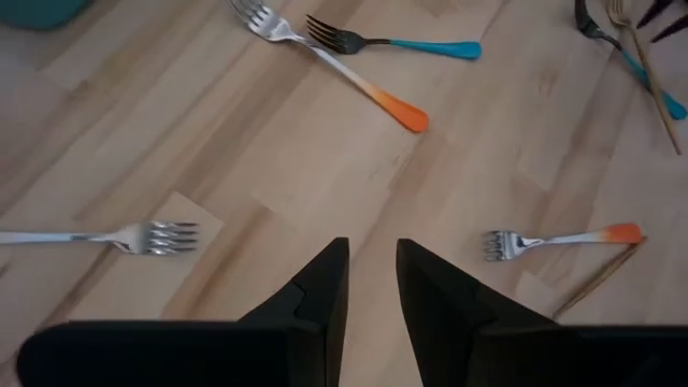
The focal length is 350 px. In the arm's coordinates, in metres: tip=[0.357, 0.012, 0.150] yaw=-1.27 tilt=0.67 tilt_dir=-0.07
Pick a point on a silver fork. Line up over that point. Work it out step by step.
Silver fork: at (507, 245)
Going straight down, the gripper lands at: (301, 278)
Offset right in the picture ≈ 0.178 m
Offset up in the picture ≈ 0.030 m
Picture right, in the arm's axes = (cos(yaw), sin(yaw)) = (cos(-1.27), sin(-1.27)) = (0.296, -0.955)
Picture up, in the arm's axes = (-sin(yaw), cos(yaw)) = (0.955, 0.296)
Move = offset right × picture right + offset up × picture up = 0.178 × (0.296, -0.955) + 0.030 × (0.955, 0.296) = (0.081, -0.161) m
Target = tip + move = (0.357, 0.012) + (0.081, -0.161) = (0.438, -0.149) m
Distance to move = √(0.081² + (-0.161)²) = 0.180 m
Lined up before moving (within 0.02 m)? 0.180 ≥ 0.02, so no
